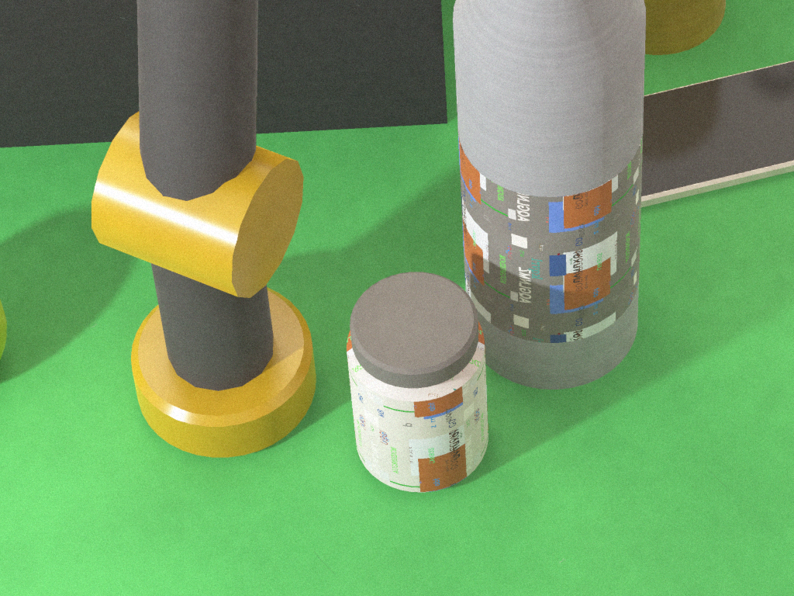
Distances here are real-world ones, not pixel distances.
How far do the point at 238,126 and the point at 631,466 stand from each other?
0.926 feet

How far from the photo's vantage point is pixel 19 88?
1618 mm

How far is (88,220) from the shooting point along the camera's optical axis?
1.623 m

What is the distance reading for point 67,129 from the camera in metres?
1.646

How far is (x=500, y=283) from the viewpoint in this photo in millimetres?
1485

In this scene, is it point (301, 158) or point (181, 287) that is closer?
point (181, 287)

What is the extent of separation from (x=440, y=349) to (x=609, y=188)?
0.110m

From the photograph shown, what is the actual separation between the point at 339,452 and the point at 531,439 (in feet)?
0.317

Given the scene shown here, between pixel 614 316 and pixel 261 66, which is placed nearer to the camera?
pixel 614 316

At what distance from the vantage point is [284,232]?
4.732 feet

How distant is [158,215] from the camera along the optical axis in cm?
140.3

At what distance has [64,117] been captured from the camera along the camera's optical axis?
1638 millimetres

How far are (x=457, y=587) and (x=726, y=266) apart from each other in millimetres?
239

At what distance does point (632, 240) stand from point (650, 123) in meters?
0.168

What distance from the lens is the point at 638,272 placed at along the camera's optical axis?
1.522 metres

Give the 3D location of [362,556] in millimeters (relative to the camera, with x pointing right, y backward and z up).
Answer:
(-17, -1487, -127)

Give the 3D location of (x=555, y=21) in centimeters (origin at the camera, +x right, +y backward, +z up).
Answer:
(7.0, -134.4, 12.2)

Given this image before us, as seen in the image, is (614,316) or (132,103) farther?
(132,103)

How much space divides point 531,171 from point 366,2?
208mm

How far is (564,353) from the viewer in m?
1.518

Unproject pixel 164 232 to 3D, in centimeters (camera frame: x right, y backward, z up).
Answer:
(-10.7, -140.4, 3.0)
